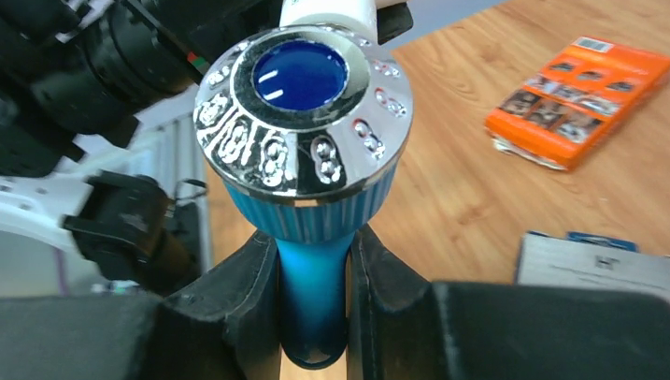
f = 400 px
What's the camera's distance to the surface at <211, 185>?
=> Around 21.5 in
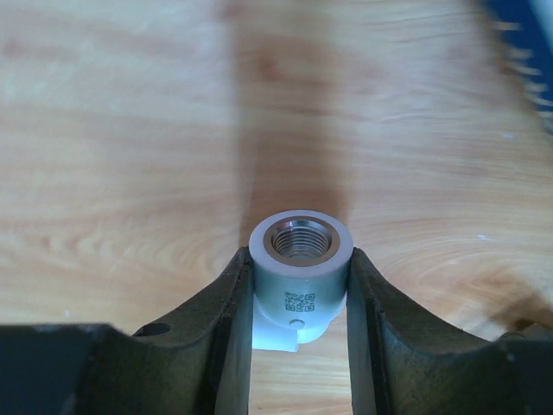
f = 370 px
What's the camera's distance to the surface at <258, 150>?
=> Around 5.3 in
